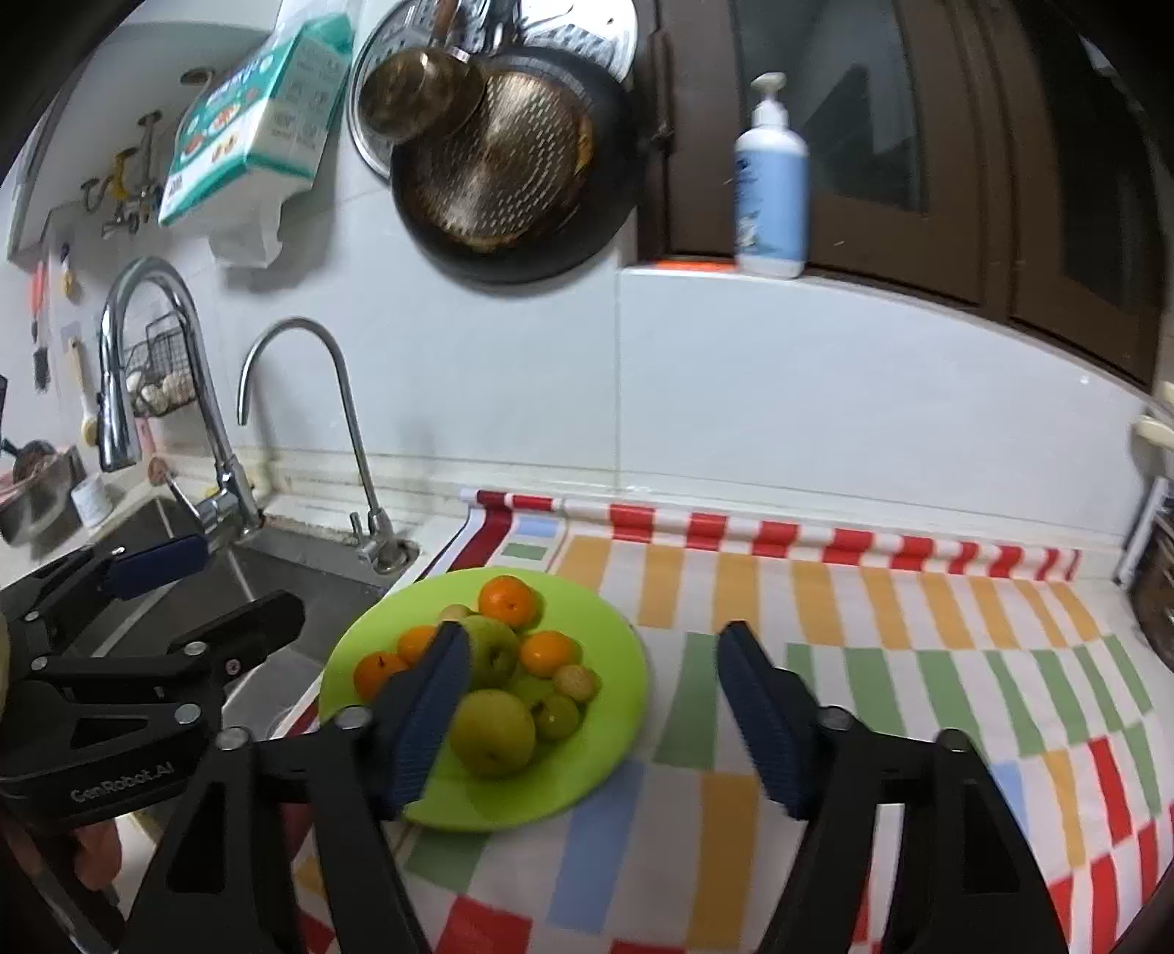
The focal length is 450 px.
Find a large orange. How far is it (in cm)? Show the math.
Position in the image: (503, 597)
Endpoints: (481, 588), (537, 613)
Apparent size = √((537 − 481)² + (613 − 588)²) = 61 px
Real size ≈ 4.4 cm
Distance = focal length × real size / apparent size = 450 × 4.4 / 61 = 32.5 cm
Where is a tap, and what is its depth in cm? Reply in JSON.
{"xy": [381, 548], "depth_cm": 40.7}
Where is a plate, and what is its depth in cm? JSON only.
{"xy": [458, 800], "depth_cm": 19.7}
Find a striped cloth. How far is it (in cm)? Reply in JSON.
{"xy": [679, 856], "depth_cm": 18.0}
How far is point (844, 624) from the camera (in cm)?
31.9
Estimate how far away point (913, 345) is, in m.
0.294
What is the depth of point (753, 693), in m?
0.089
